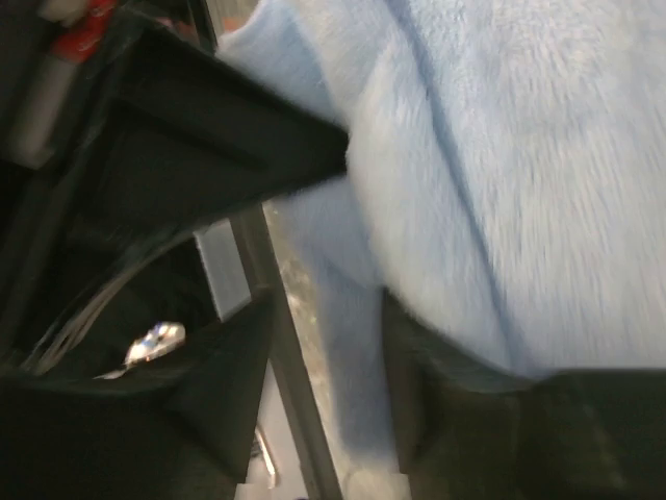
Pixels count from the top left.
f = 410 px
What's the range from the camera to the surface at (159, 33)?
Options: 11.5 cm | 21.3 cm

11.5 cm

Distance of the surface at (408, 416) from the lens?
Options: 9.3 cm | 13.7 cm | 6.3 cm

9.3 cm

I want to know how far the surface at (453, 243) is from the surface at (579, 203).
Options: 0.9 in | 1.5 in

1.5 in

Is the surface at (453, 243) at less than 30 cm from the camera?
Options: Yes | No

Yes

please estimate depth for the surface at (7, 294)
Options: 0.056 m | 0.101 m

0.101 m

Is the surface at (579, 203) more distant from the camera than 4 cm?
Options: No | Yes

Yes

